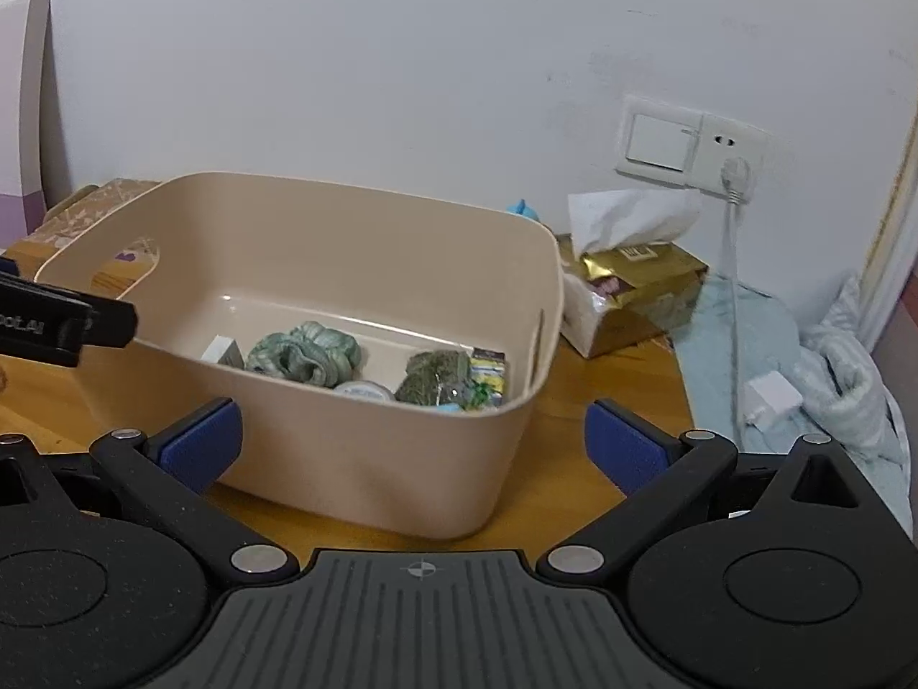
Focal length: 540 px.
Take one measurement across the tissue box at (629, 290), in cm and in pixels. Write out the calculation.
Real span ≈ 8.5 cm
Edges: (625, 346), (633, 246)
Span in pixels = sqrt((633 - 625)^2 + (346 - 246)^2) = 100 px
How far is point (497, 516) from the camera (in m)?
0.291
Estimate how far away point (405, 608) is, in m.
0.050
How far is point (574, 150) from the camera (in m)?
0.565
